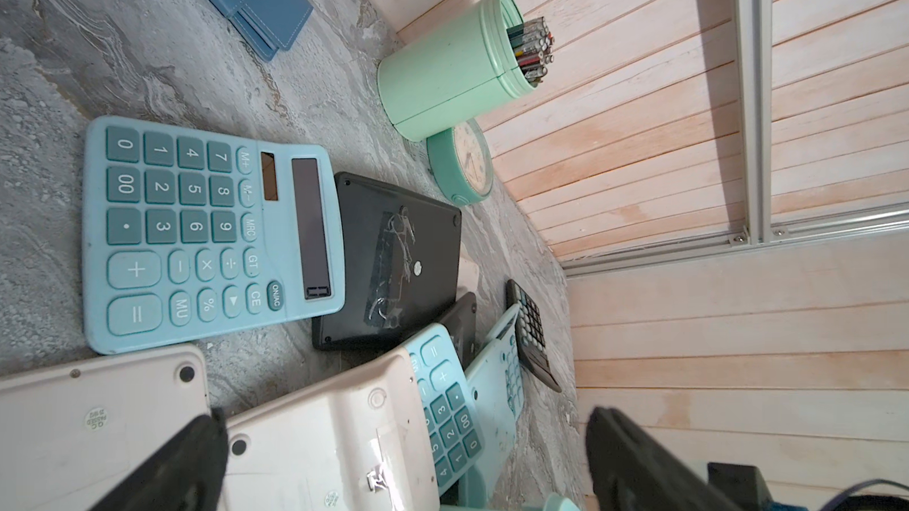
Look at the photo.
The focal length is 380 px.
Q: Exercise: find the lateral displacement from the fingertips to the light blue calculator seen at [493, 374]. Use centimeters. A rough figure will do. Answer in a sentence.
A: Measured sideways from the fingers, the position of the light blue calculator seen at [493, 374] is 9 centimetres to the right.
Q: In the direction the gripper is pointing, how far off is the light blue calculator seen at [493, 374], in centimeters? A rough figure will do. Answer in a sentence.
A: For the fingertips to be even with the light blue calculator seen at [493, 374], the arm must advance 21 centimetres.
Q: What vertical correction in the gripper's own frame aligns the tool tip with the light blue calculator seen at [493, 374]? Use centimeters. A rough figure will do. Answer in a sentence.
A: The TCP, moving up or down in the gripper frame to center on the light blue calculator seen at [493, 374], needs to go 23 centimetres down.
